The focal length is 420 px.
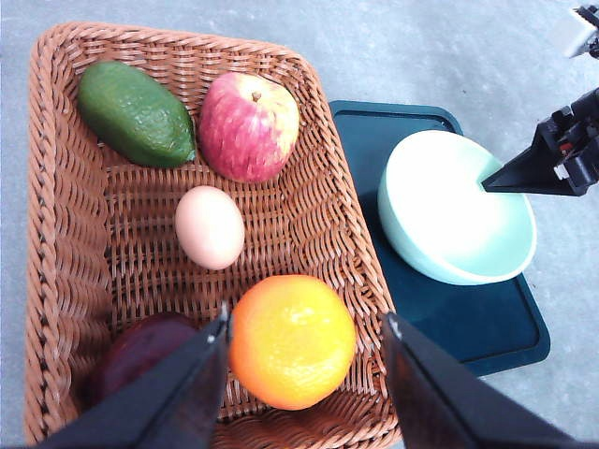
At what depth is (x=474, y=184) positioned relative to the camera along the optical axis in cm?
39.5

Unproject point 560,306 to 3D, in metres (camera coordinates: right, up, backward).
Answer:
(0.239, -0.080, -0.412)

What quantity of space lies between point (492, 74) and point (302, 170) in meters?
0.36

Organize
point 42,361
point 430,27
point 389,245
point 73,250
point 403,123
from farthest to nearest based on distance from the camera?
point 430,27 → point 403,123 → point 389,245 → point 73,250 → point 42,361

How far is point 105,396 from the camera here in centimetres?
20.2

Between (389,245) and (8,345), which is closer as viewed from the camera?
(8,345)

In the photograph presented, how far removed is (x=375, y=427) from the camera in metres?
0.23

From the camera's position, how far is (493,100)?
0.53 meters

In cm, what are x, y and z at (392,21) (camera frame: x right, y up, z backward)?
(10.0, 25.0, -52.7)

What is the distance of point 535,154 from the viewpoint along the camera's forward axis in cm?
35.7

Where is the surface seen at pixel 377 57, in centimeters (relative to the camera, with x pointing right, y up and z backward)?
(7.5, 18.9, -48.4)

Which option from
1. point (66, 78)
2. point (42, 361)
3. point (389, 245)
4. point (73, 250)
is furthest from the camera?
point (389, 245)

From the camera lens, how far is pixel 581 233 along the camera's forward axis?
0.47 meters

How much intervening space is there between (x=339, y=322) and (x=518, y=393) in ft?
0.67

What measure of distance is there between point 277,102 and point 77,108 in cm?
13.2

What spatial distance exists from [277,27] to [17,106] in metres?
0.26

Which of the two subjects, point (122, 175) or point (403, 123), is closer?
point (122, 175)

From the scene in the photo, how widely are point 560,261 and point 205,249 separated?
368mm

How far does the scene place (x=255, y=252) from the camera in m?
0.32

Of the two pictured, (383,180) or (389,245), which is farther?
(389,245)

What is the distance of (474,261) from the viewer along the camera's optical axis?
1.208ft

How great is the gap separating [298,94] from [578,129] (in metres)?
0.22

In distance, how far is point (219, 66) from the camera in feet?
1.09
